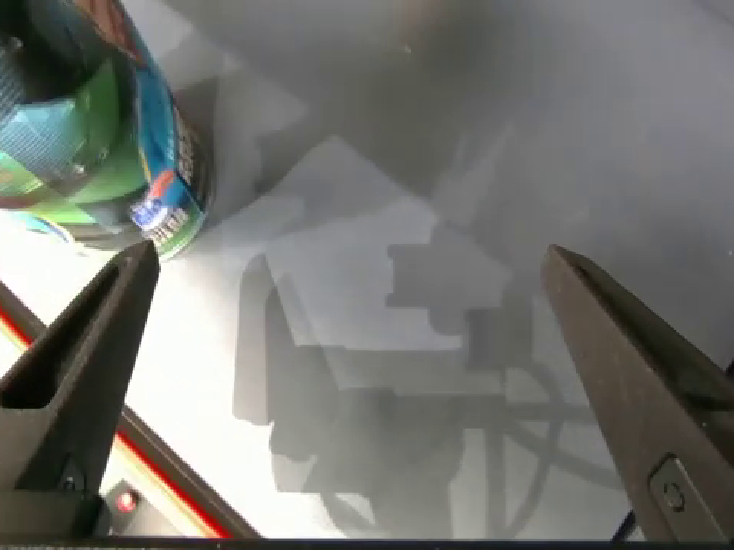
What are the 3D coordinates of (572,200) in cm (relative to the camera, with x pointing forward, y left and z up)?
(22.8, -8.9, 3.3)

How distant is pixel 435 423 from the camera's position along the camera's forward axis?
0.20m

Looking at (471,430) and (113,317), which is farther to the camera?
(471,430)

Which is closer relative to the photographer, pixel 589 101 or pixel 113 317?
pixel 113 317

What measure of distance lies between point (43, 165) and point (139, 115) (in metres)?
0.03

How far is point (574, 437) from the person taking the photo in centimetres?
20.3

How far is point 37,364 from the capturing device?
7.7 cm

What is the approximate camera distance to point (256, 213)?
20.6 centimetres

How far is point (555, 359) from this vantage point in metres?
0.21

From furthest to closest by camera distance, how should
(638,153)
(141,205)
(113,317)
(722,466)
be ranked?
(638,153) > (141,205) > (113,317) > (722,466)

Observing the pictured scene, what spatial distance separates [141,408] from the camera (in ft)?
0.60

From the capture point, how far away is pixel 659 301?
0.22m

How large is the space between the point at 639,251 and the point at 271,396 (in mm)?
169

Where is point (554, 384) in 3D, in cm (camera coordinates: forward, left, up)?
(20.7, -7.4, -4.4)

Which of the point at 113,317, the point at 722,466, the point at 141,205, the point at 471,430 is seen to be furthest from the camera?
the point at 471,430

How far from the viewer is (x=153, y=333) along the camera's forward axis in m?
0.19

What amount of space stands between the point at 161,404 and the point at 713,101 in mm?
283

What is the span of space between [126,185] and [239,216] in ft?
0.25

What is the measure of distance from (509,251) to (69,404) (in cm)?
18.2

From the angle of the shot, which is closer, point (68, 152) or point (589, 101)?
point (68, 152)

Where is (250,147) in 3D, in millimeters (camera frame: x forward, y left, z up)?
(213, 51, 56)

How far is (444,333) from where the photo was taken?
0.21 m

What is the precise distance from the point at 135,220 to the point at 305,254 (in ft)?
0.24
